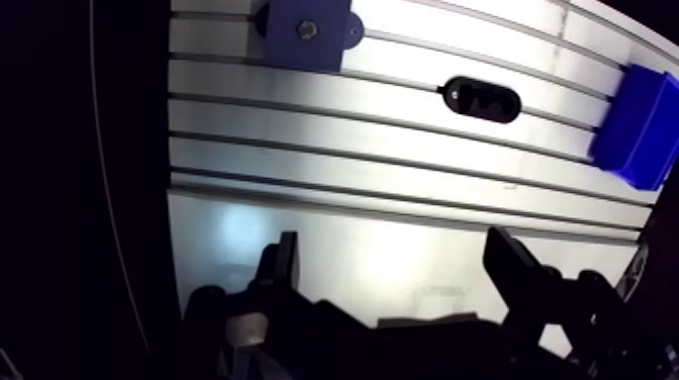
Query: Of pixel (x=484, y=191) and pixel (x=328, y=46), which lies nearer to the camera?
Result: Pixel (x=328, y=46).
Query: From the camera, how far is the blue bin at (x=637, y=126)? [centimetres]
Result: About 37.8cm.
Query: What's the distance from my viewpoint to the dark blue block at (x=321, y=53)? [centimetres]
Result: About 34.7cm.
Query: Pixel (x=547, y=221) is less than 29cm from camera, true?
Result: No.
